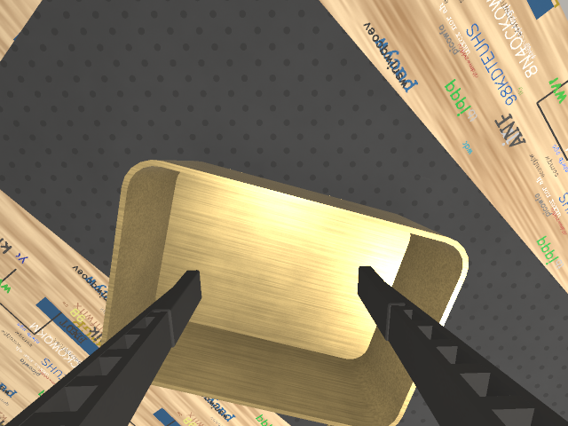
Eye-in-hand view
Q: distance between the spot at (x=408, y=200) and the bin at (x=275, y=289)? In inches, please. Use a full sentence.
From the spot at (x=408, y=200) to the bin at (x=275, y=289) it is 5.3 in.
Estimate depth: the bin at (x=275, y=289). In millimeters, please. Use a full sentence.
Measured from the camera, the bin at (x=275, y=289) is 212 mm away.
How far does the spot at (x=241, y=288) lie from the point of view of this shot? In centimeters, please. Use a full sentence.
The distance between the lens and the spot at (x=241, y=288) is 21.2 cm.
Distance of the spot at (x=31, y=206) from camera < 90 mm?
No
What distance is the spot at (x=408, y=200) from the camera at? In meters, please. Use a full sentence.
The spot at (x=408, y=200) is at a depth of 0.198 m.
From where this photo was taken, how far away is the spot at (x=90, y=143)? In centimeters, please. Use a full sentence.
From the lens, the spot at (x=90, y=143) is about 19.1 cm away.
